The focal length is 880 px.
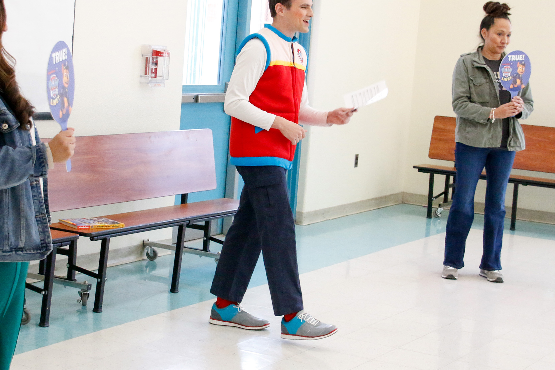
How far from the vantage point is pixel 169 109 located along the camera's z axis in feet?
18.3

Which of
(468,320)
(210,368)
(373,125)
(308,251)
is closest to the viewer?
(210,368)

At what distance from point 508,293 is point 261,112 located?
2.32 metres

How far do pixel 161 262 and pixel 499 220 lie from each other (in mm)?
2142

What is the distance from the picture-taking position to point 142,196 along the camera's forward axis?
16.3 ft

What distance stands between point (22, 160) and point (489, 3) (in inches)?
141

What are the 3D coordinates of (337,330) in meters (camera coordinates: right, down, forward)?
(0.29, 0.70, 4.26)

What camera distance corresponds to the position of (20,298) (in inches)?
102

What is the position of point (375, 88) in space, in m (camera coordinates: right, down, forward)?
(0.45, -0.44, 4.05)

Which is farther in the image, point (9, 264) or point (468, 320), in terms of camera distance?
point (468, 320)

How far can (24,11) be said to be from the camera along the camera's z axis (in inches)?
176

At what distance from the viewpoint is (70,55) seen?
2.53m

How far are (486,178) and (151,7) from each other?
2493 millimetres

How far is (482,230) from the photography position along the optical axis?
23.9ft

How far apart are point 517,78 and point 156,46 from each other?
2170mm

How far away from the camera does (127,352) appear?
3.75 meters

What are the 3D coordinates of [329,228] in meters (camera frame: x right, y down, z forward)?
(0.42, 0.36, 7.19)

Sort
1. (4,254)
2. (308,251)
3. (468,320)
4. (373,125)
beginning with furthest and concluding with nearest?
(373,125) → (308,251) → (468,320) → (4,254)

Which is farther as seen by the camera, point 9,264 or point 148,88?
point 148,88

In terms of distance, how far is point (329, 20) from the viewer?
7.28 m

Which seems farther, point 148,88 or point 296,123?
point 148,88

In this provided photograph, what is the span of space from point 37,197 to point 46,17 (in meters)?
2.30

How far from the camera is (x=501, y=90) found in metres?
5.37
